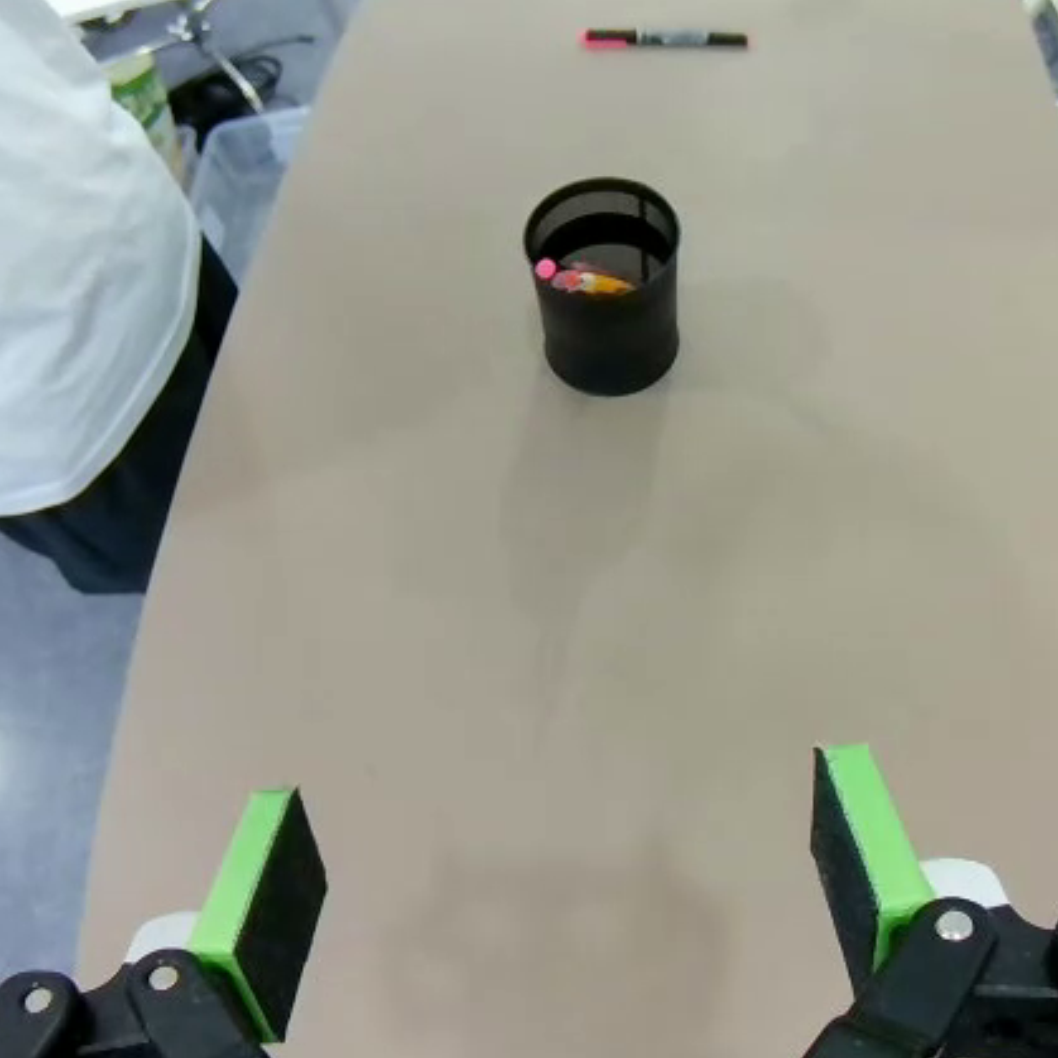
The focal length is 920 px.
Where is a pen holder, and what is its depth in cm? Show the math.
Location: (604, 228)
Opposite edges: (602, 180), (602, 395)
Size in the image = 395 - 180 = 215 px
True size ≈ 12.4 cm
Depth = focal length * true size / size in the image = 920 * 12.4 / 215 = 53.1 cm
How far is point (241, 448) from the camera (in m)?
0.552
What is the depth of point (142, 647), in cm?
50.9
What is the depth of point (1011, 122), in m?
0.598
